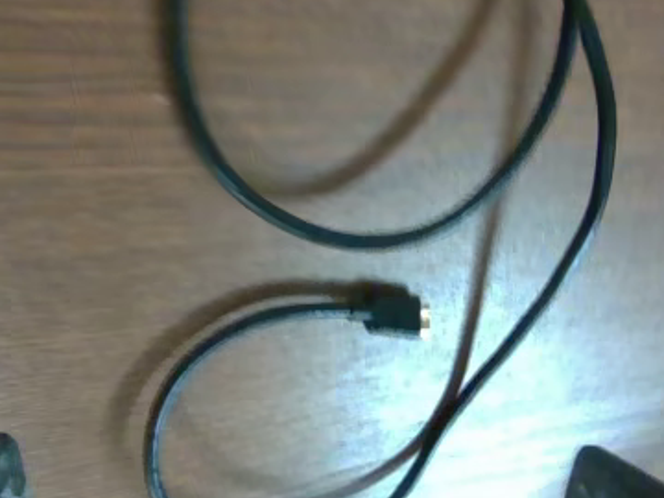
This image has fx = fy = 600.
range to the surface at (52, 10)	15.6 cm
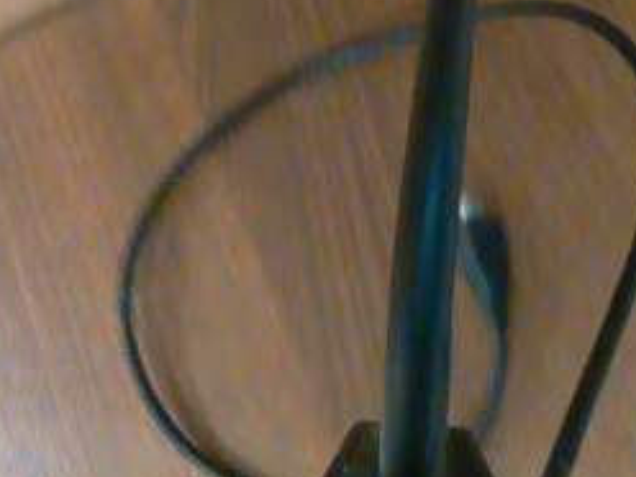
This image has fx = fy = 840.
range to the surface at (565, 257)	31.7 cm
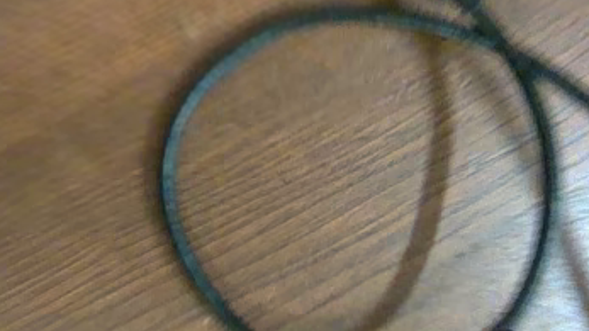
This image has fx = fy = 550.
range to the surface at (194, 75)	17.9 cm
